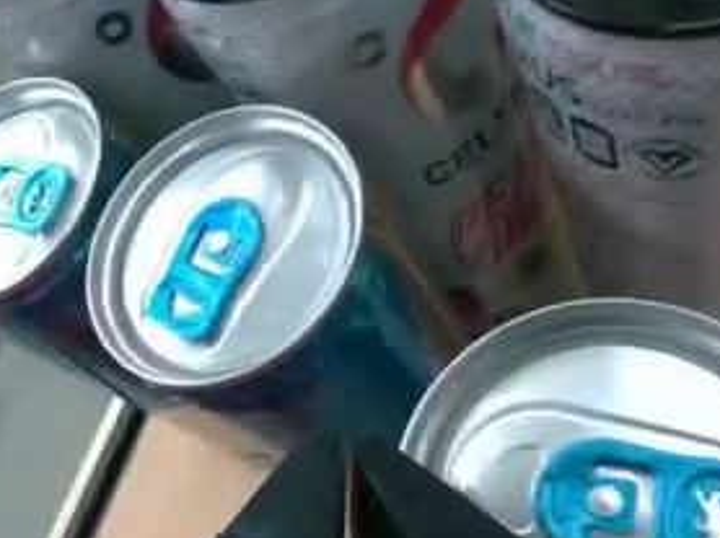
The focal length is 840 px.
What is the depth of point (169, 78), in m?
0.176
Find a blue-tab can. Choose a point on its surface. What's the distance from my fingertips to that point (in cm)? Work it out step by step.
Where the fingertips would meet: pixel (347, 470), depth ~ 11.0 cm
Blue-tab can: pixel (265, 311), depth ~ 13.0 cm
Ahead = object depth - fingertip depth = 13.0 - 11.0 = 2.0 cm
Right of the fingertips ~ -1.1 cm
Down from the fingertips ~ -2.1 cm
Straight-line distance = sqrt(ahead**2 + right**2 + down**2) = sqrt(2.0**2 + (-1.1)**2 + (-2.1)**2) = 3.1 cm
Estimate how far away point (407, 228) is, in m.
0.180
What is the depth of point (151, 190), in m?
0.150
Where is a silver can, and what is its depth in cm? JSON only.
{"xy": [615, 422], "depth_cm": 10.2}
